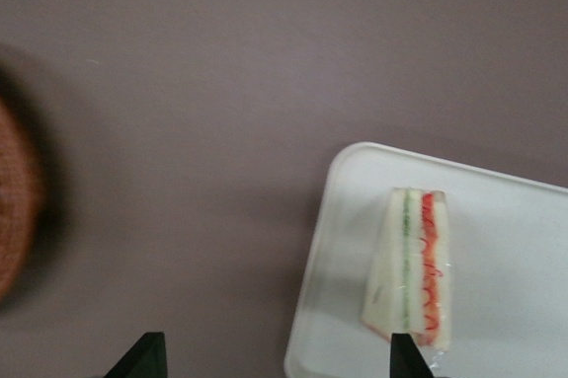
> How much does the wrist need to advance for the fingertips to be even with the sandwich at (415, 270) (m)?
0.144
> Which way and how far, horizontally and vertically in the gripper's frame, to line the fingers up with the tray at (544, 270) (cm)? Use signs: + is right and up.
24.2, -3.6
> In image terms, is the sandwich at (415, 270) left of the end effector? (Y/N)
N
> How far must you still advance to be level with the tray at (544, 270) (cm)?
20.3
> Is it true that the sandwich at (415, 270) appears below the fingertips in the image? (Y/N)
N
